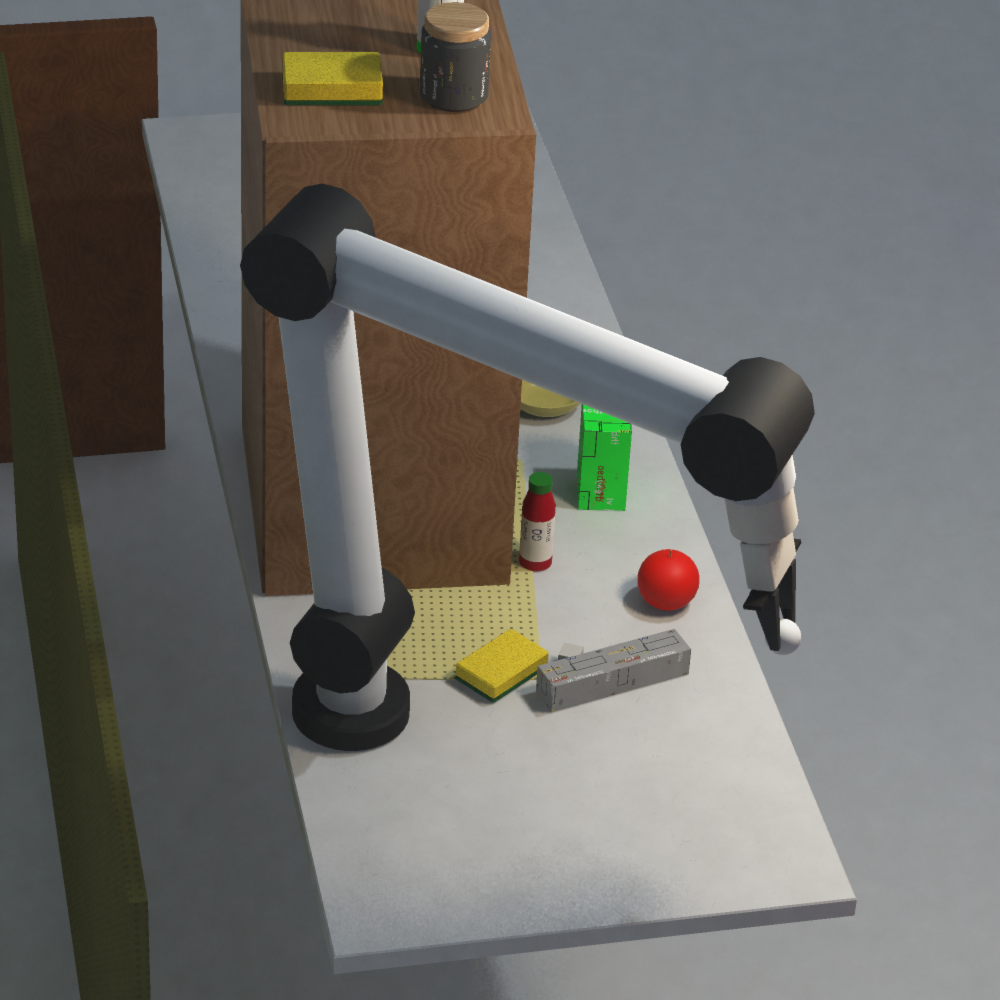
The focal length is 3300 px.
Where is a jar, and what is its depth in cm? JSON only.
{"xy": [455, 57], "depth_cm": 378.0}
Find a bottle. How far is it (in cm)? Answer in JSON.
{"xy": [537, 524], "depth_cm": 416.5}
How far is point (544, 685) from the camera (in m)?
3.99
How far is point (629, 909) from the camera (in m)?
3.72
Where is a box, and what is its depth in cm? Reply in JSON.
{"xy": [603, 461], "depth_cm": 427.6}
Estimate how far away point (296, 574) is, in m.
4.13
